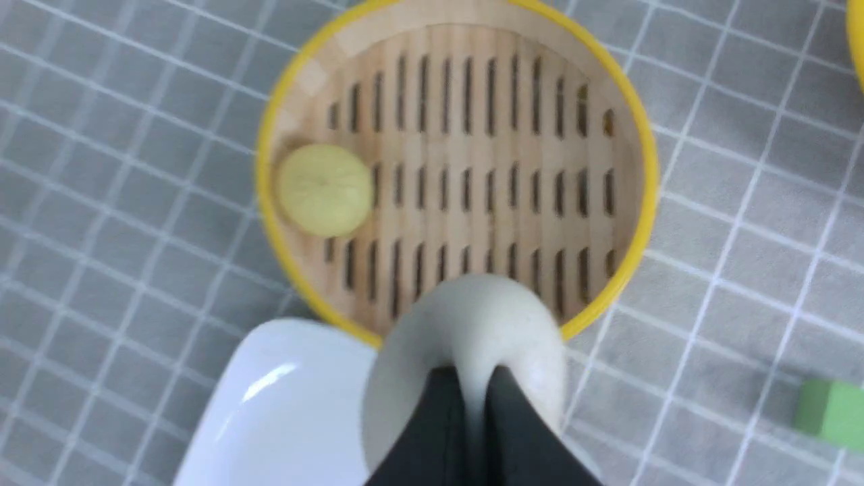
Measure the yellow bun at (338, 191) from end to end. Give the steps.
Physical size ≈ 5.5 cm
Opposite edges: (275, 191), (372, 191)
Size in pixels = 372 − 275 = 97 px
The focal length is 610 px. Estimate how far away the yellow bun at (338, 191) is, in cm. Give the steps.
Distance = focal length × physical size ÷ size in pixels = 610 × 5.5 ÷ 97 = 34.6 cm
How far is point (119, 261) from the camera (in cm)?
43.7
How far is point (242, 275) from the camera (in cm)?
41.9
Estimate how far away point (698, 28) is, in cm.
39.4
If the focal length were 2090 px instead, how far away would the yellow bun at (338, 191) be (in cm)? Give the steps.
Distance = focal length × physical size ÷ size in pixels = 2090 × 5.5 ÷ 97 = 118.5 cm
